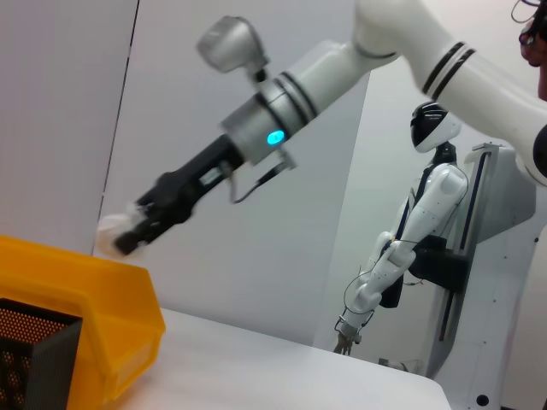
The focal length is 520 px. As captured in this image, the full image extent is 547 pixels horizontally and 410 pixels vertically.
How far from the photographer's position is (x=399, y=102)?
232.1 cm

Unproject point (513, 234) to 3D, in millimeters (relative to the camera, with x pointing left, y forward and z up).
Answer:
(-840, 1800, -94)

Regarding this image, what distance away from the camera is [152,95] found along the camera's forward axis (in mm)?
839

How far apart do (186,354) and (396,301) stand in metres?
1.292

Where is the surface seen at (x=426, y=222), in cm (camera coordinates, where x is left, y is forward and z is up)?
(-52.5, 172.5, -5.1)

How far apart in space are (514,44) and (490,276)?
1083 millimetres

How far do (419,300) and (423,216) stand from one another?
0.553m

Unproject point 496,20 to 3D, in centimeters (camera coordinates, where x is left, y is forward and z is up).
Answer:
(-98.6, 227.0, 80.6)

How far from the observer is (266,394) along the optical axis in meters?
0.582

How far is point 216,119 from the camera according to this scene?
0.826 metres

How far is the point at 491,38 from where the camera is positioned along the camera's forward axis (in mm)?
2274

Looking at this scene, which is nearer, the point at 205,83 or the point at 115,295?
the point at 115,295

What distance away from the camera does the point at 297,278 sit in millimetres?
816

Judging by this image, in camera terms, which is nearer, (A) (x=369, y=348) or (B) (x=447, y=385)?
(B) (x=447, y=385)

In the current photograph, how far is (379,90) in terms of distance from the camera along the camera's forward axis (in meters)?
2.337

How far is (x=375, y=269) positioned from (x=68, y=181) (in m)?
1.219

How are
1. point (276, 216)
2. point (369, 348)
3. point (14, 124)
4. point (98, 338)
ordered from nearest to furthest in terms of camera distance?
point (98, 338) → point (14, 124) → point (276, 216) → point (369, 348)

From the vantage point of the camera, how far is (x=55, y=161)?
28.39 inches

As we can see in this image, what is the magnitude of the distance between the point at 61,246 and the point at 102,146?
16.8cm

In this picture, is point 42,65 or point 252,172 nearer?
point 42,65

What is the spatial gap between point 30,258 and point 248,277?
0.350m

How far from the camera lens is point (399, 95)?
2.322 meters

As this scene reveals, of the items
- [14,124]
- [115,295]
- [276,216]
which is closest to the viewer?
[115,295]
